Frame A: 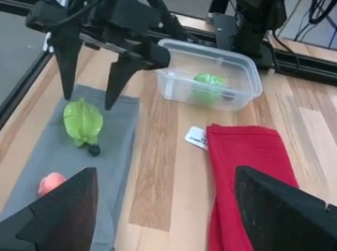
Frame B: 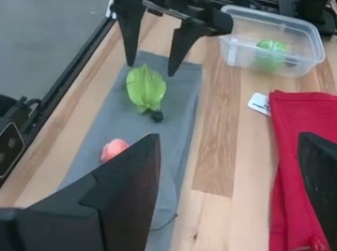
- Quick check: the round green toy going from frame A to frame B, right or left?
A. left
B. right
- B
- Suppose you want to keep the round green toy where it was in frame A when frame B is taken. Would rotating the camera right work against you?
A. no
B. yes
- A
